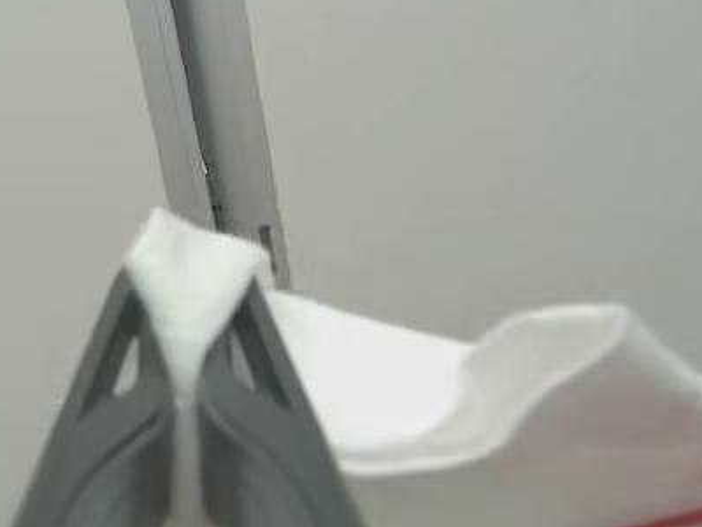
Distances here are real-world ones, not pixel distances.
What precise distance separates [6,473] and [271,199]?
0.28m

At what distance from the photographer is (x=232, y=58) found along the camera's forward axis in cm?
61.2

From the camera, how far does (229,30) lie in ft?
1.99

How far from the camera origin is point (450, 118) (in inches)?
28.43

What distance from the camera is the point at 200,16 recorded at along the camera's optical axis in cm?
59.5

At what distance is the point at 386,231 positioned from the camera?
71.1 centimetres

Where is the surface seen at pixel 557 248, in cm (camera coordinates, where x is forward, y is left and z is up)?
(81.0, -18.0, 1.2)

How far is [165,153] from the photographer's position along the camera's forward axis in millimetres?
598

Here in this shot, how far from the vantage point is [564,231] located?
2.657ft

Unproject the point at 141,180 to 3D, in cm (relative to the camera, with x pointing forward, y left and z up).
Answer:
(58.4, 14.4, 5.8)

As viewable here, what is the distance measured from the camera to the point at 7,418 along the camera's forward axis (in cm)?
56.0

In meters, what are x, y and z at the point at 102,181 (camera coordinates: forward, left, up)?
(0.569, 0.168, 0.056)

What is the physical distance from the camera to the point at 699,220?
89.7 centimetres

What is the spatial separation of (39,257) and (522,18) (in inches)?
17.20
